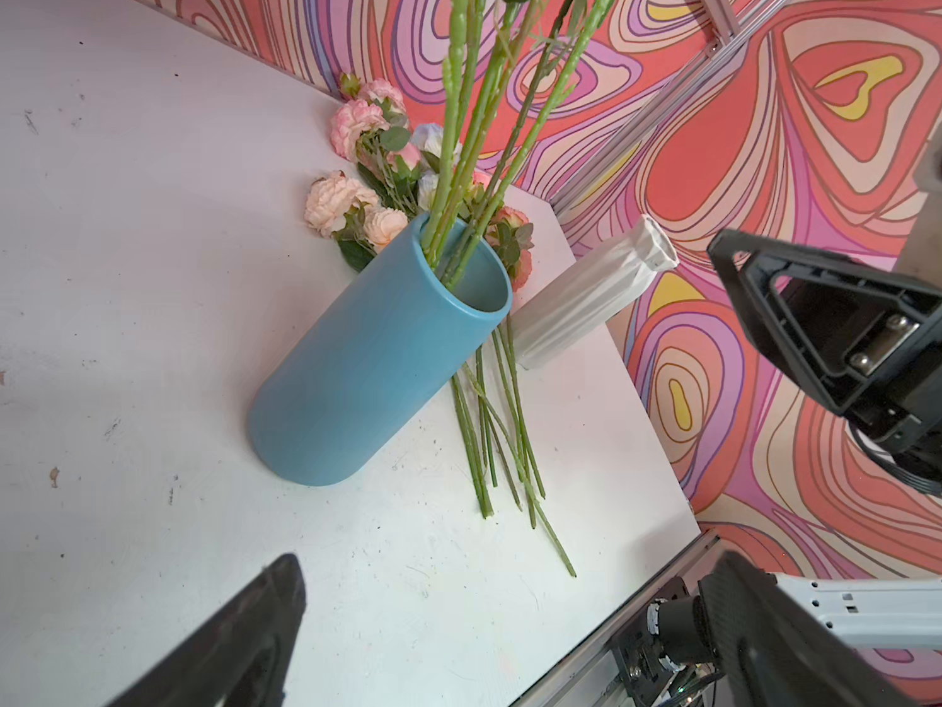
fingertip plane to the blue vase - 0.141 m
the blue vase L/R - Left
